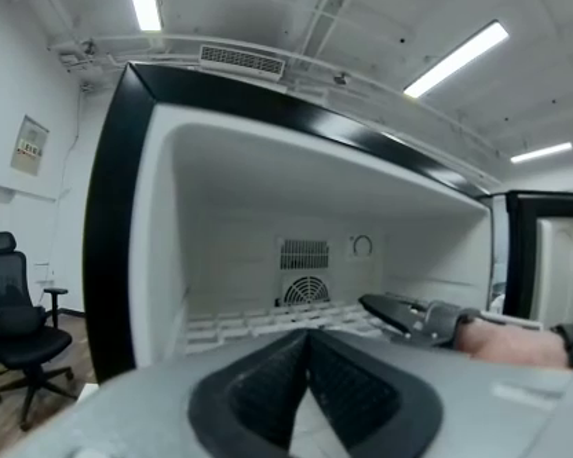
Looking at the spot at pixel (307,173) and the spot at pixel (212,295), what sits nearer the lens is the spot at pixel (307,173).
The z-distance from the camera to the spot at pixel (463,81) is 2098 millimetres.
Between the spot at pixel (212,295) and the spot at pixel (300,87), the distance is 2747 millimetres.
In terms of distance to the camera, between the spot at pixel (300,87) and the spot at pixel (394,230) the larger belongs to the spot at pixel (300,87).
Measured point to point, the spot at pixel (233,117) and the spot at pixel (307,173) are 73 millimetres apart.
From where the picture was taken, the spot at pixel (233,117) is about 97 millimetres away.
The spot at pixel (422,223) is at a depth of 313 millimetres.
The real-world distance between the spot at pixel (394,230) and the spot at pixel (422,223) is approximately 61 millimetres.
